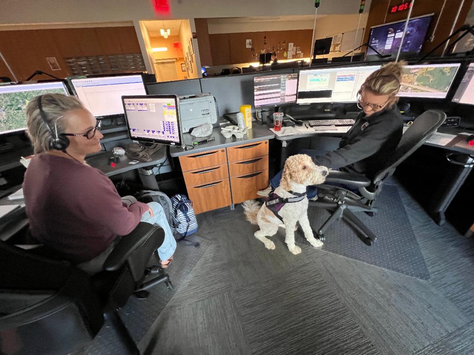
Input: What distance is there between the striped backpack at pixel <183, 215> and the keyboard at pixel <331, 122>? Give it in metres. Roughly is fine. Leave out the unit.
Output: 1.3
Input: What's the physical length of the computer monitor at pixel <331, 84>? Give it in metres. Roughly is fine. Leave out the unit.
Output: 0.7
